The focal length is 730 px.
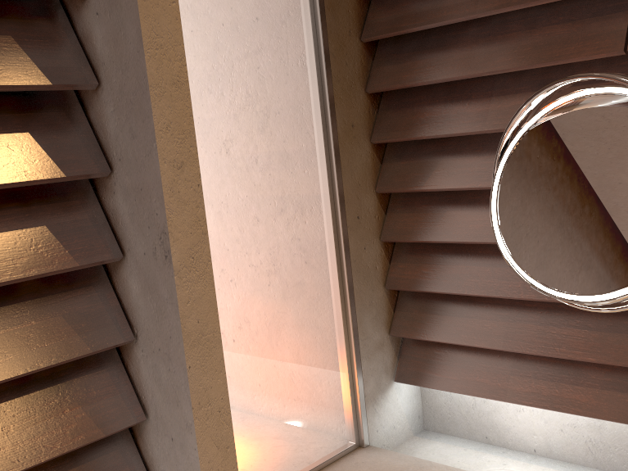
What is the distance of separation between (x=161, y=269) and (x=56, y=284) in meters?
0.25

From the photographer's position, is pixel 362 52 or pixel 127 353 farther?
pixel 362 52

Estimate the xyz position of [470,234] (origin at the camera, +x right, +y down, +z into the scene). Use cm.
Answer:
(55, 0, 252)

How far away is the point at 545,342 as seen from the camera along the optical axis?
7.86 feet

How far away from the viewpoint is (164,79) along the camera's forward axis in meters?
1.51

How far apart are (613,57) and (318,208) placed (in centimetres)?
109

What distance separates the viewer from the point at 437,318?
2.72 metres

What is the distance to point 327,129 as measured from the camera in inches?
103

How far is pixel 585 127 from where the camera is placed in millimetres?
561

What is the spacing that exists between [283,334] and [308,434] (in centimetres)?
39

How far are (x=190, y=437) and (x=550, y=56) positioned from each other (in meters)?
1.54

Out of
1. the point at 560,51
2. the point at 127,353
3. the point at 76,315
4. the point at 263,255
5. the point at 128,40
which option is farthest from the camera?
the point at 263,255

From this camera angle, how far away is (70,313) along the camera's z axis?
1.61 meters

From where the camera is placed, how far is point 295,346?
2.53m

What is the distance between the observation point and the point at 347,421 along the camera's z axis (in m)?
2.73

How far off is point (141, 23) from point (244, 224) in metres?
0.98

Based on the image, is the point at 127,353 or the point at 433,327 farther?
the point at 433,327

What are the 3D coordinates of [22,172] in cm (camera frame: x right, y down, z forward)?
(-58, -13, 149)

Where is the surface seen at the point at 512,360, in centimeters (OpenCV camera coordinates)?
(71, 44, 256)

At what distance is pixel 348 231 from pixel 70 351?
4.30 ft

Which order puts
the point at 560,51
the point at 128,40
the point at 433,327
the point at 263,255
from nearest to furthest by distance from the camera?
the point at 128,40
the point at 560,51
the point at 263,255
the point at 433,327

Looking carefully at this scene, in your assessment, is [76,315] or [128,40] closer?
[128,40]

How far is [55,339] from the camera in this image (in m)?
1.56
